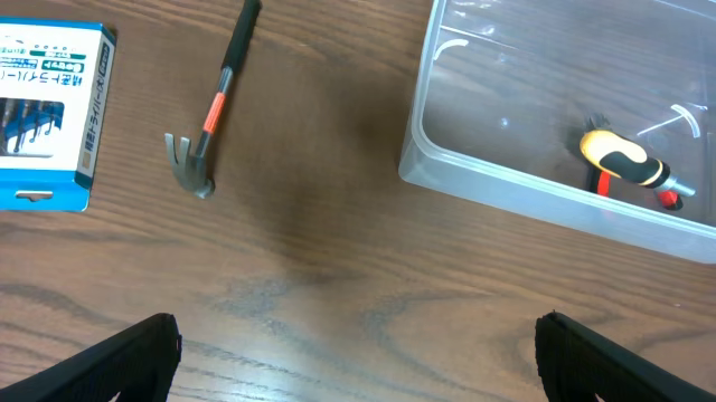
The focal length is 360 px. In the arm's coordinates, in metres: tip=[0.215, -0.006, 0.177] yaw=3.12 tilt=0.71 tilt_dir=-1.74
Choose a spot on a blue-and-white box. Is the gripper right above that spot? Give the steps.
Blue-and-white box: pixel (56, 51)
Going straight down, the gripper lands at: (325, 303)
Gap right in the picture ≈ -0.214 m
Gap up in the picture ≈ 0.185 m
Picture right, in the arm's axes = (cos(yaw), sin(yaw)) = (cos(3.12), sin(3.12)) = (-1.000, 0.022)
Picture up, in the arm's axes = (-sin(yaw), cos(yaw)) = (-0.022, -1.000)
Move = gap right · picture right + gap up · picture up = -0.214 · (-1.000, 0.022) + 0.185 · (-0.022, -1.000) = (0.210, -0.190) m
Target = tip + move = (0.215, -0.006) + (0.210, -0.190) = (0.425, -0.196) m
Length of the move = √(0.210² + (-0.190)²) = 0.283 m
Lined up (within 0.02 m)? 0.283 ≥ 0.02, so no
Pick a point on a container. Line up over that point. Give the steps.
Container: pixel (533, 65)
Going straight down, the gripper lands at: (325, 303)
Gap right in the picture ≈ 0.192 m
Gap up in the picture ≈ 0.224 m
Picture right, in the arm's axes = (cos(yaw), sin(yaw)) = (cos(3.12), sin(3.12)) = (-1.000, 0.022)
Picture up, in the arm's axes = (-sin(yaw), cos(yaw)) = (-0.022, -1.000)
Move = gap right · picture right + gap up · picture up = 0.192 · (-1.000, 0.022) + 0.224 · (-0.022, -1.000) = (-0.197, -0.220) m
Target = tip + move = (0.215, -0.006) + (-0.197, -0.220) = (0.018, -0.226) m
Length of the move = √((-0.197)² + (-0.220)²) = 0.295 m
Lined up already (within 0.02 m)? 0.295 ≥ 0.02, so no
